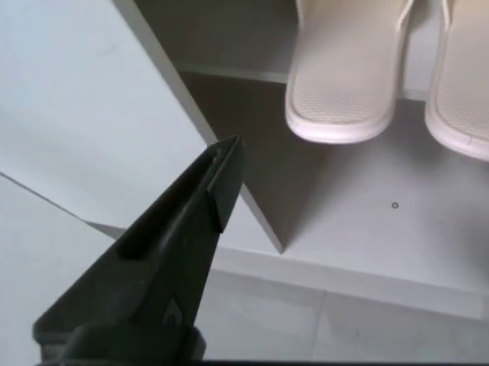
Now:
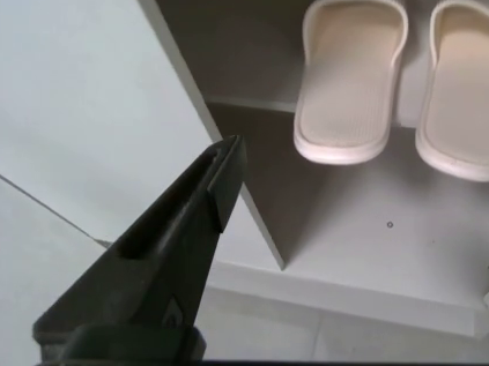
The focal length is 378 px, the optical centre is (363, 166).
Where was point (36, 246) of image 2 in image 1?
[30, 225]
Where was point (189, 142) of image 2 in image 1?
[165, 119]
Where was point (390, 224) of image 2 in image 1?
[395, 205]
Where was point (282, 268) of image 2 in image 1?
[281, 252]
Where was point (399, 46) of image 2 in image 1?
[406, 7]
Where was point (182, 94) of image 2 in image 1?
[149, 62]
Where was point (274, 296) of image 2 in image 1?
[275, 277]
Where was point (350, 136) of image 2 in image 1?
[350, 111]
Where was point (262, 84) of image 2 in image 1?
[252, 52]
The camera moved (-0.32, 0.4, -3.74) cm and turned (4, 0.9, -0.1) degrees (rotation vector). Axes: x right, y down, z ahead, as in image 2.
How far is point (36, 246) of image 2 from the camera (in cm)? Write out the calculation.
Same point in image 1: (30, 225)
Lens distortion: small
With the camera's turn undone = (30, 225) rotated by (-4, -0.9, 0.1) degrees = (15, 253)
Parallax in x = 15 - 36 = -21 px
Pixels from centre = 15 - 363 = -348 px
Depth = (focal length * move right - pixels from centre * move ahead) / parallax = (378 * (-0.32) - (-348) * (-3.74)) / (-21) = (-120.96 - 1301.52) / (-21) = -1422.48 / (-21) = 67.7 cm
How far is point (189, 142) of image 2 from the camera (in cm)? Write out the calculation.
Same point in image 1: (165, 119)
Lens distortion: small
With the camera's turn undone = (165, 119) rotated by (-4, -0.9, 0.1) degrees = (159, 145)
Parallax in x = 159 - 189 = -30 px
Pixels from centre = 159 - 363 = -204 px
Depth = (focal length * move right - pixels from centre * move ahead) / parallax = (378 * (-0.32) - (-204) * (-3.74)) / (-30) = (-120.96 - 762.96) / (-30) = -883.92 / (-30) = 29.5 cm
